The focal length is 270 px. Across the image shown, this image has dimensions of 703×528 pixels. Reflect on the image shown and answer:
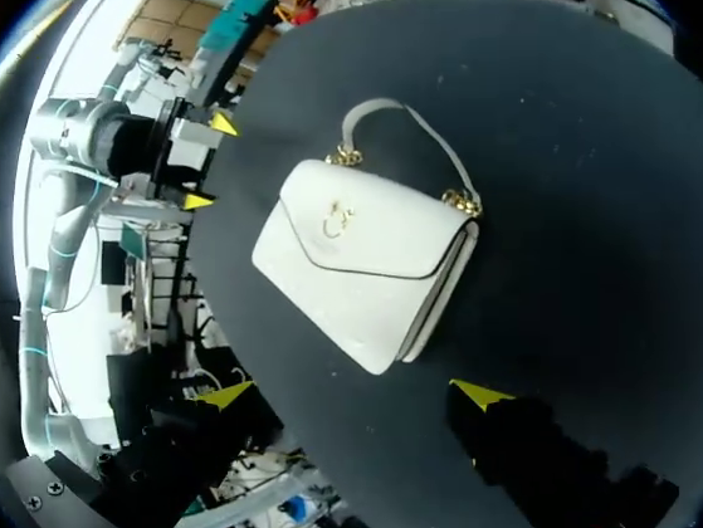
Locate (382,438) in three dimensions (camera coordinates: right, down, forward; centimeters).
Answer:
(3.2, 17.7, 22.9)

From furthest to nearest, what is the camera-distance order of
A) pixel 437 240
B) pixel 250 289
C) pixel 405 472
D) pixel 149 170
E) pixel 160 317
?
1. pixel 160 317
2. pixel 250 289
3. pixel 149 170
4. pixel 405 472
5. pixel 437 240

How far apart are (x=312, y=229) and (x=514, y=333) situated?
190mm

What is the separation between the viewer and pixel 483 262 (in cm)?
19.3

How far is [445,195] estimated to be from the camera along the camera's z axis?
194 mm

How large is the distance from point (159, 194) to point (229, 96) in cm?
111.8

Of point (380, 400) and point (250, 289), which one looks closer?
point (380, 400)

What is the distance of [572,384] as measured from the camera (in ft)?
0.435

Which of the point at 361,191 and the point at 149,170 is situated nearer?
the point at 361,191

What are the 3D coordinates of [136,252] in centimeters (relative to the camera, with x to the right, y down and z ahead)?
(-160.7, -12.9, 151.9)

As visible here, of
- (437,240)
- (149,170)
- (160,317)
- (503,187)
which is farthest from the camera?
(160,317)

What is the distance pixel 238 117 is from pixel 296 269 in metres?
0.542

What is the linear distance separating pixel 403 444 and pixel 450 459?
5.2cm

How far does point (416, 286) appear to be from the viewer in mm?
170

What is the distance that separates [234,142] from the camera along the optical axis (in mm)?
534

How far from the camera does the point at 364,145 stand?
28.3cm

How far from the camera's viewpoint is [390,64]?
27.0 centimetres

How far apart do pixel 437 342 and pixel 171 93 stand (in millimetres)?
3054

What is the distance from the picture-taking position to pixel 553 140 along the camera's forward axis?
15.6cm

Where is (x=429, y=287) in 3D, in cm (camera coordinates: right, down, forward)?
(5.0, 1.4, 16.5)

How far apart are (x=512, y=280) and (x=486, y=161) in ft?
0.337

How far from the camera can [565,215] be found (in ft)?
0.498

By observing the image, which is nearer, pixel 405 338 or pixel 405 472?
pixel 405 338
